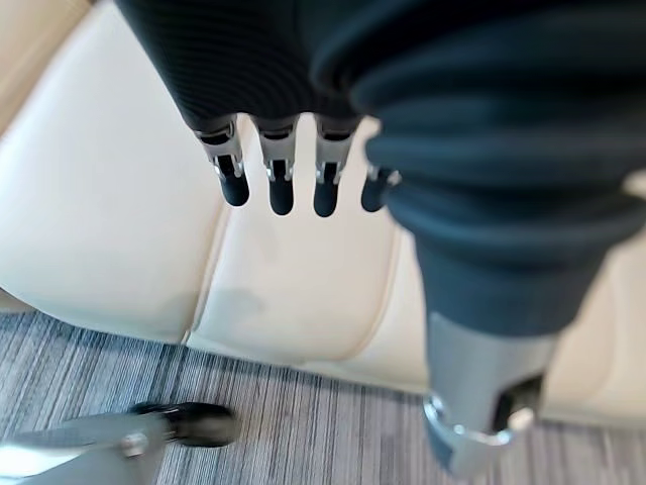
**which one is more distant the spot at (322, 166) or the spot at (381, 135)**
Farther: the spot at (322, 166)

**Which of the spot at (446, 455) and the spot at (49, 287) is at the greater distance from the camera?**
That's the spot at (49, 287).

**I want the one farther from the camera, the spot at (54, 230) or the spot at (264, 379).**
The spot at (264, 379) sits farther back.

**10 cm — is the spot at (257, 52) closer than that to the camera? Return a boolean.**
True

